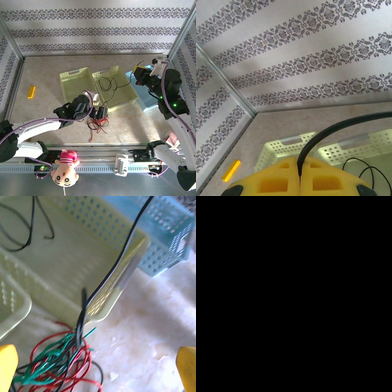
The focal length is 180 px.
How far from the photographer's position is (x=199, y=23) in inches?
28.95

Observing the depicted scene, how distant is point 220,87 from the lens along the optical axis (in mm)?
910

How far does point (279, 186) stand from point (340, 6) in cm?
51.2

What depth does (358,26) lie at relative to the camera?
1.615 feet

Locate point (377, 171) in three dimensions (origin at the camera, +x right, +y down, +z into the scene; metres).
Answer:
(0.212, 0.186, 0.437)

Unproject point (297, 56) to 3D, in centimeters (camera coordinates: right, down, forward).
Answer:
(1.3, -15.2, 65.1)

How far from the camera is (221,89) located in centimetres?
91.5

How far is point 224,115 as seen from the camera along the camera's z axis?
0.917m

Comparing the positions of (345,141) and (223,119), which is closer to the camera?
(345,141)

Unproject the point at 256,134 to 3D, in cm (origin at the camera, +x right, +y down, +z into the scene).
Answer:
(-18.3, 17.4, 85.2)

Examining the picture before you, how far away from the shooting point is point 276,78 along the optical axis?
2.559 ft

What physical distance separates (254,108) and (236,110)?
0.335 ft

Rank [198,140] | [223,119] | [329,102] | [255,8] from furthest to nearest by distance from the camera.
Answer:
[223,119]
[198,140]
[329,102]
[255,8]

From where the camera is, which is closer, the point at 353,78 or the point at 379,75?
the point at 379,75

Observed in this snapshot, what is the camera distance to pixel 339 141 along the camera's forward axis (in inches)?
18.48

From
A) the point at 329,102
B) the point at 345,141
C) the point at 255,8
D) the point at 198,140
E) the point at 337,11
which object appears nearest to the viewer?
the point at 345,141

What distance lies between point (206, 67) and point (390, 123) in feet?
2.714

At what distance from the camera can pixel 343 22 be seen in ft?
1.646

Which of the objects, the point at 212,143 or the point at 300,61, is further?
the point at 212,143

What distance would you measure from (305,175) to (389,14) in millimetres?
503

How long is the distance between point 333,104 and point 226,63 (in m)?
0.535

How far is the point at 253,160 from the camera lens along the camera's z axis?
0.716 m

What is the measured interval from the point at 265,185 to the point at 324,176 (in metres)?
0.024
